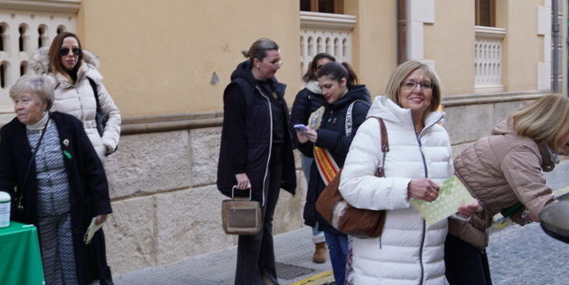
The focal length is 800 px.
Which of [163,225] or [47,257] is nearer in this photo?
[47,257]

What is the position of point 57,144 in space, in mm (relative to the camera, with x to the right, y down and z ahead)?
(-1308, 10, 4515)

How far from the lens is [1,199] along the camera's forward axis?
4.08 metres

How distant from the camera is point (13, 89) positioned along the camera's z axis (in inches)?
172

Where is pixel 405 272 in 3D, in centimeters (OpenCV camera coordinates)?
(50, 54, 338)

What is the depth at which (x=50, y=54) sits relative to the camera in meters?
5.20

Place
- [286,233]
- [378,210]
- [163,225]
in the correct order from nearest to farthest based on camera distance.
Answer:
[378,210]
[163,225]
[286,233]

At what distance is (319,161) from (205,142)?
2.26 m

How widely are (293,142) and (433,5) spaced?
6.01 meters

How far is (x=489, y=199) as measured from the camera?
12.2 ft

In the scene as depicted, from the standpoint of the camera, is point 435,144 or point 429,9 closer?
point 435,144

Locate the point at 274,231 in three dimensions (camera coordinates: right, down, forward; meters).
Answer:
(-0.10, 0.91, 8.14)

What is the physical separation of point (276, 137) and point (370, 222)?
2.30 m

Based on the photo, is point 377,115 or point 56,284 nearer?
point 377,115

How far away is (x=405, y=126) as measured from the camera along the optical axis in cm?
343

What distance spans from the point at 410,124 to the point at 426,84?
0.20 meters

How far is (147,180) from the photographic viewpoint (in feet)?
22.0

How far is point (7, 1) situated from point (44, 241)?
2138 mm

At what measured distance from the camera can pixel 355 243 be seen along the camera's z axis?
11.5 ft

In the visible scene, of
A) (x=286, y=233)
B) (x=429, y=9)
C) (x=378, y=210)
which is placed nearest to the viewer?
(x=378, y=210)

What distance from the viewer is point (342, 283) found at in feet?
17.9

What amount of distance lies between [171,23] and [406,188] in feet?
14.0

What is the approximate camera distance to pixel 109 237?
6324 millimetres
